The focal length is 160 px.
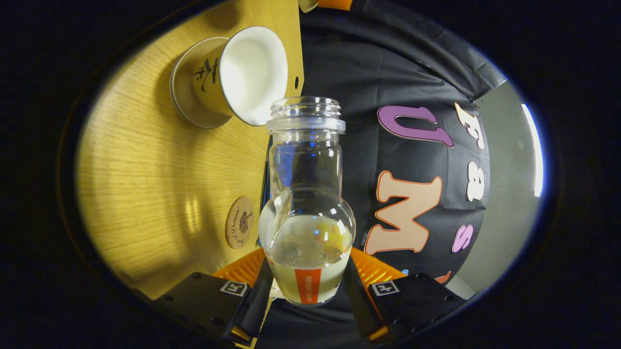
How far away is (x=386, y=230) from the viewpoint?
492 mm

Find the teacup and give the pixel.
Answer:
[242, 72]

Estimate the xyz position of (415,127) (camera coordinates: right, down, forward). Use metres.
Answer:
(0.426, -0.242, 0.501)

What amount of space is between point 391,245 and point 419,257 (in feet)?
0.609

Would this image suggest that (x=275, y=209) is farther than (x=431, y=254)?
No

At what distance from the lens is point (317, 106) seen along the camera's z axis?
2.57 inches

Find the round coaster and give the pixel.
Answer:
[239, 222]

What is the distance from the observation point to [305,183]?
76mm

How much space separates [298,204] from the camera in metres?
0.076

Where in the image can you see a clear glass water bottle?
(307, 194)

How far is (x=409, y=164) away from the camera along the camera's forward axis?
1.686 feet

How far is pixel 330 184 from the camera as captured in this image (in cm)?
7.9

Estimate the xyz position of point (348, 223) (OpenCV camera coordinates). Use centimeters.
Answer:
(2.1, 3.0, 8.5)

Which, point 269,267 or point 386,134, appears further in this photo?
point 386,134

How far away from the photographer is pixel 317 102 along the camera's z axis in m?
0.065

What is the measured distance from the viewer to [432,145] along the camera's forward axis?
47.5 cm

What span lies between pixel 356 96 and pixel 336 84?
0.381 feet

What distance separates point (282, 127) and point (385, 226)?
560 mm

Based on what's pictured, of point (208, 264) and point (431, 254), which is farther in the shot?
point (431, 254)
